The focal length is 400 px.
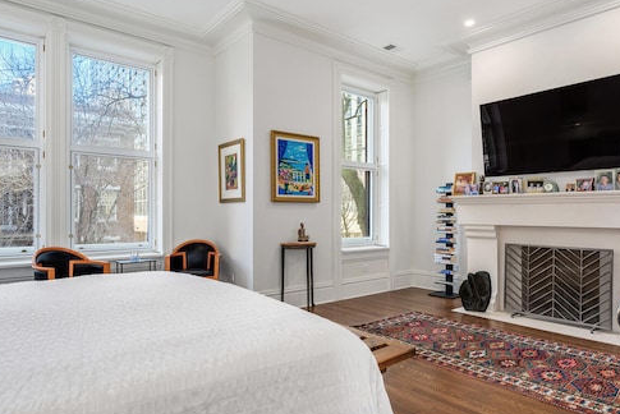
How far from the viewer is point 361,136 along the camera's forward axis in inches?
224

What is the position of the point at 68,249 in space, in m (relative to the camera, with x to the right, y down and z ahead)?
(-2.22, 0.39, 3.69)

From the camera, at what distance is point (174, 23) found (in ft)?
14.4

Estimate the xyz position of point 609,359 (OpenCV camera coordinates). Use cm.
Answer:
(221, 113, 298)

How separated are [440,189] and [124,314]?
14.6 ft

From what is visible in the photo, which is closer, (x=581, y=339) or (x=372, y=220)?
(x=581, y=339)

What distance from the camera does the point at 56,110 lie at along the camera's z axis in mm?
3887

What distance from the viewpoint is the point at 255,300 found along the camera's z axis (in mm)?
1750

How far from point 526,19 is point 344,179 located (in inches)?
105

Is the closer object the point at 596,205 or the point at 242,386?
the point at 242,386

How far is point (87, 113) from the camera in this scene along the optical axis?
4.17m

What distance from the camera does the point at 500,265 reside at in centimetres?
443

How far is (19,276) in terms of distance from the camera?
12.0ft

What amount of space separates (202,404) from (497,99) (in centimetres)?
459

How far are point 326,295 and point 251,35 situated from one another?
3038 millimetres

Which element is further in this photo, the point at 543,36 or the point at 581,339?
the point at 543,36

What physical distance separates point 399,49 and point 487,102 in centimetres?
133

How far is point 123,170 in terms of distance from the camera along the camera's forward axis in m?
4.38

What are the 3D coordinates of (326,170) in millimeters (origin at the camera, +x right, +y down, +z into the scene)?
(200, -440, 4912)

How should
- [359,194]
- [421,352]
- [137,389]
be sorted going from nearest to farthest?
[137,389] < [421,352] < [359,194]

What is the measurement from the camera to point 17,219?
3756 millimetres

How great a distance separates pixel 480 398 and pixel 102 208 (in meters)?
3.84

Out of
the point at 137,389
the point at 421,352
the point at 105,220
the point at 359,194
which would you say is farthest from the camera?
the point at 359,194
